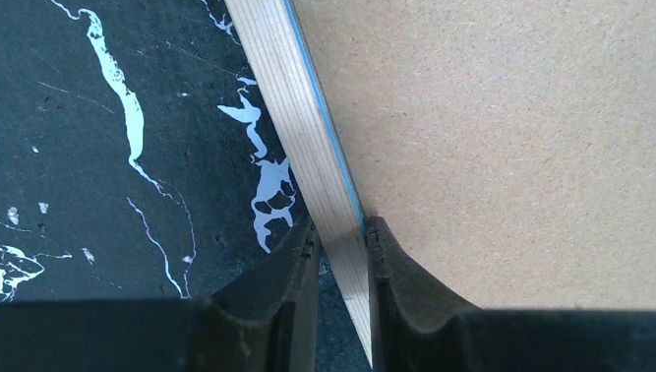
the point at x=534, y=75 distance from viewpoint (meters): 0.12
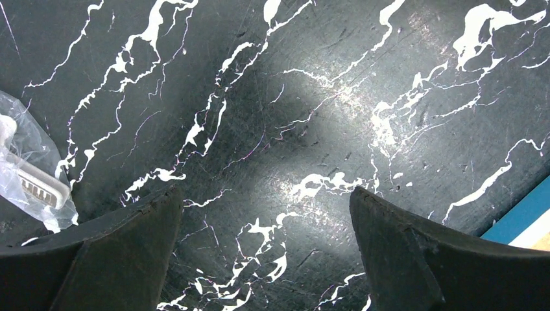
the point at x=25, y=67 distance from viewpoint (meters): 0.19
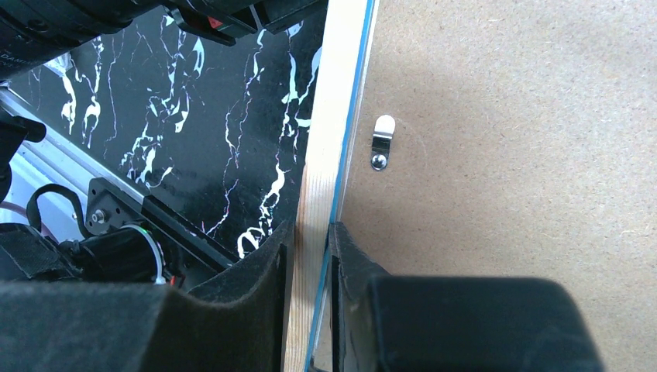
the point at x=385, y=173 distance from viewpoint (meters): 0.20
